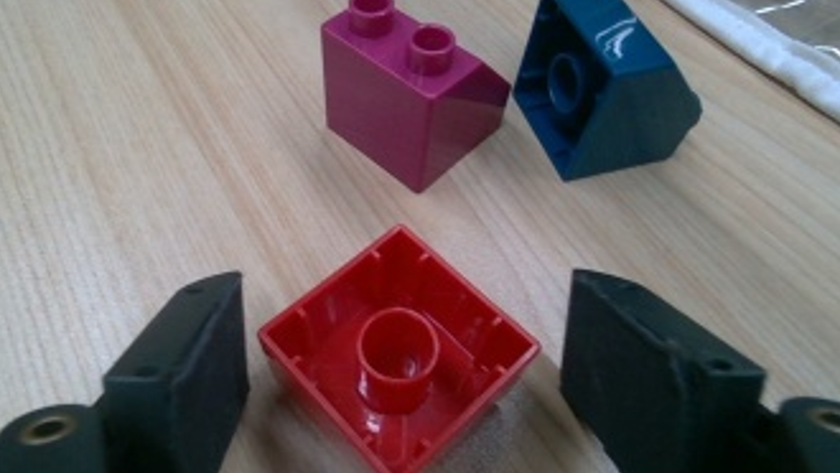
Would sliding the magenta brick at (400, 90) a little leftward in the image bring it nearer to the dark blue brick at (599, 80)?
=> no
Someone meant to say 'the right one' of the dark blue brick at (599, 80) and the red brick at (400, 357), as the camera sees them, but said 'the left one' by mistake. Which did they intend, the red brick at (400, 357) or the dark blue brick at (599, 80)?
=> the dark blue brick
